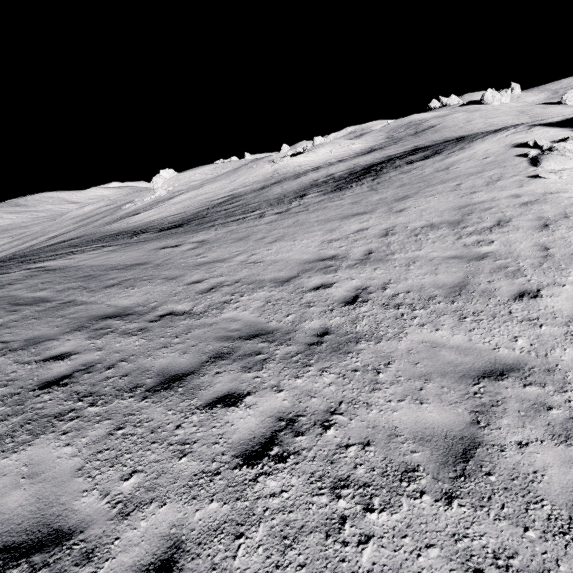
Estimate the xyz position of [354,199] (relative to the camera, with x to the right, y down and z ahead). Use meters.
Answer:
(3.32, -4.23, 15.58)

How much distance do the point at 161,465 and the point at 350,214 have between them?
11473mm

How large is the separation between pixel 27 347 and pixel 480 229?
11725 millimetres

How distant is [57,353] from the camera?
6.59 m

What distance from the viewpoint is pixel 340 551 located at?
2740mm

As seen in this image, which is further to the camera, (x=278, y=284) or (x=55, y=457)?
(x=278, y=284)

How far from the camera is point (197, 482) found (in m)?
3.46

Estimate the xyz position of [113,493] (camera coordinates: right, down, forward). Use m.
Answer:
(-1.85, 2.22, 3.43)

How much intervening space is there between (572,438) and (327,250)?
754cm

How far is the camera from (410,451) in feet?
11.7

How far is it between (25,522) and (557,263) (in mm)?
9643

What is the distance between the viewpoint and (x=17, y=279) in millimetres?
14221

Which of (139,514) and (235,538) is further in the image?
(139,514)

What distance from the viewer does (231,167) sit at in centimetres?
5785

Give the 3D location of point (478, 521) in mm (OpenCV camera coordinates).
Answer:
(1720, 2102, 2833)

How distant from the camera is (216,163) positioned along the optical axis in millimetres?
63025

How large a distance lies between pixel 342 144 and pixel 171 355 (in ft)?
153

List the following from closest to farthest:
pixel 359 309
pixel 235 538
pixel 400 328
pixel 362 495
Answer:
pixel 235 538, pixel 362 495, pixel 400 328, pixel 359 309

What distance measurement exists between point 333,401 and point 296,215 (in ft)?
40.6

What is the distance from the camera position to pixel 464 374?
4617 mm

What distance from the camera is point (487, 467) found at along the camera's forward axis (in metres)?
3.28

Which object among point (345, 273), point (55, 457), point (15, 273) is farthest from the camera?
point (15, 273)

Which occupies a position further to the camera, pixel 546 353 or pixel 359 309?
pixel 359 309
